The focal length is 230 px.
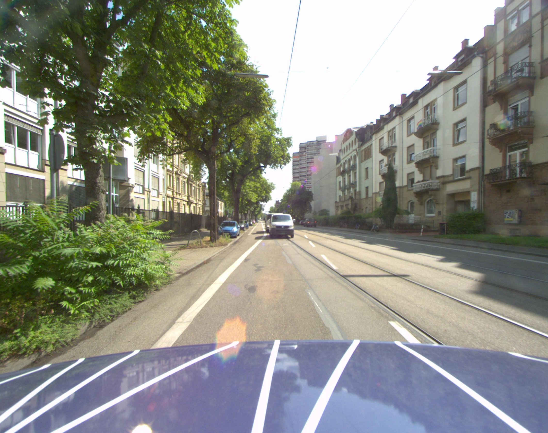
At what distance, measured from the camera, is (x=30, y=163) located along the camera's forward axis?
13.6 m

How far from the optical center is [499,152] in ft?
61.3

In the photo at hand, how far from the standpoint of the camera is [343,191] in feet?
174

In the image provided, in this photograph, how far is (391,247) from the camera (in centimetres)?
1351

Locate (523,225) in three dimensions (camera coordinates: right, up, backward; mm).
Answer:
(18195, -666, -16732)

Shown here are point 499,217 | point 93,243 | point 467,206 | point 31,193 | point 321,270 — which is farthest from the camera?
point 467,206

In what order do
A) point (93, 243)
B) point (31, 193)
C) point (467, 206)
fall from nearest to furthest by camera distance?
point (93, 243), point (31, 193), point (467, 206)

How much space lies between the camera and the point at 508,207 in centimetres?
1787

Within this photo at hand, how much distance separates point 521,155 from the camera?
19816 mm

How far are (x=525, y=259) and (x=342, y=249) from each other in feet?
24.9

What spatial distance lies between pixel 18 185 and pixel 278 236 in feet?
49.9

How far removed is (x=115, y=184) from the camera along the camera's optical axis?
644 centimetres

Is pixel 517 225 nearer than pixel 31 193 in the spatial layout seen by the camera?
No

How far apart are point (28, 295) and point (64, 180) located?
16577 mm

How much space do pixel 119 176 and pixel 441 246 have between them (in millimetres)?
16714

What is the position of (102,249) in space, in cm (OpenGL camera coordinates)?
(-290, -57, -400)

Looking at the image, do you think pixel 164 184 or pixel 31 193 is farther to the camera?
pixel 164 184

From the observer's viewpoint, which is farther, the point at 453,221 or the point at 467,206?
the point at 467,206

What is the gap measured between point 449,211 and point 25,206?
33105mm

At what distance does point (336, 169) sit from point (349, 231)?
40.3 metres

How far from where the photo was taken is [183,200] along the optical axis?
127ft

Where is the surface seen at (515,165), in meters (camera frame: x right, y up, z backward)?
(20.61, 4.29, -19.76)

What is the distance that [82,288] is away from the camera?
12.1 feet
